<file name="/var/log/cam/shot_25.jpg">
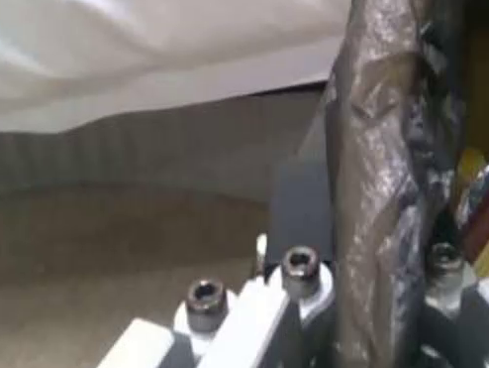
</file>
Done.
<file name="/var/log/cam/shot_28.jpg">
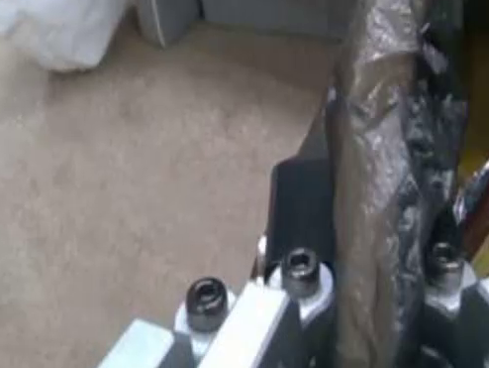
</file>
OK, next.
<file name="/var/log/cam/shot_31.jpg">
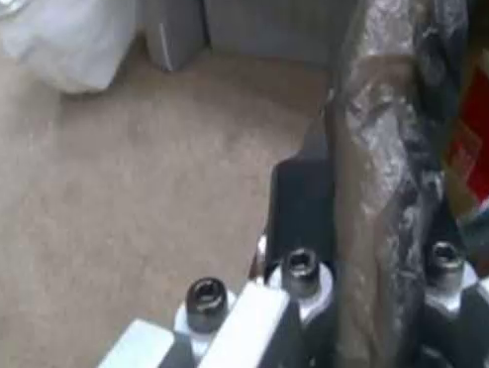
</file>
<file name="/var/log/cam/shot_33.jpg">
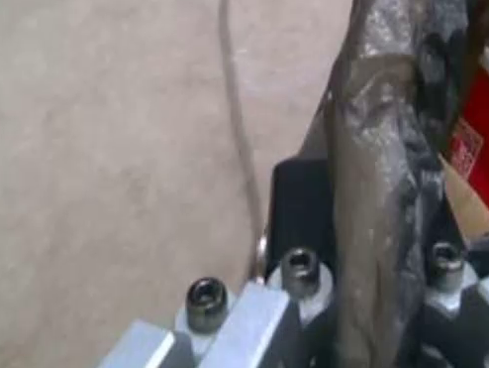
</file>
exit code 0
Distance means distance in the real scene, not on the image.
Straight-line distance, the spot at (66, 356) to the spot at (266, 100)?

roughly 39.8 cm

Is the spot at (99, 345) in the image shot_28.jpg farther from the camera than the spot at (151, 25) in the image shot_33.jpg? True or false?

false

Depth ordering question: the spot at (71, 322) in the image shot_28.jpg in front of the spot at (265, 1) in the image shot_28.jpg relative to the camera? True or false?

true

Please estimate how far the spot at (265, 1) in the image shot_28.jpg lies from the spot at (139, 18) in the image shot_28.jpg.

roughly 21.8 cm

